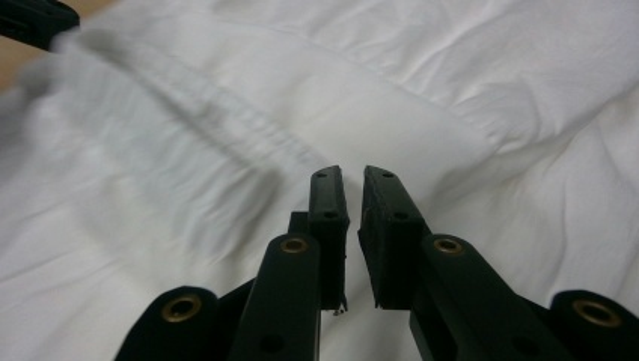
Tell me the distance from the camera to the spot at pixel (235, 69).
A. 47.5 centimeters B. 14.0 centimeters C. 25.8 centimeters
C
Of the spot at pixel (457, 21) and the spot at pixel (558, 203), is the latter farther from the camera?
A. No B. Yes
A
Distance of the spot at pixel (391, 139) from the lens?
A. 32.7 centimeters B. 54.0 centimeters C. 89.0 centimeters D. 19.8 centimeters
D
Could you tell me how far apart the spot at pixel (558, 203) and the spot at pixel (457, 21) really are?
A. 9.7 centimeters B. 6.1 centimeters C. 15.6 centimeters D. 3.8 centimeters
C
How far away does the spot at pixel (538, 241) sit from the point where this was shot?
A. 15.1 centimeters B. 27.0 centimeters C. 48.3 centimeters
A
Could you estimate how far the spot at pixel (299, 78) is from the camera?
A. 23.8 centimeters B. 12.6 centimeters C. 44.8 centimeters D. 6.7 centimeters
A
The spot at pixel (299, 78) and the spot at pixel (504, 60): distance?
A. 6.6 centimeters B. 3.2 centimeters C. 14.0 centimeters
C
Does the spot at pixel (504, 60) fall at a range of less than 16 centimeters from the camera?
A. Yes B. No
B
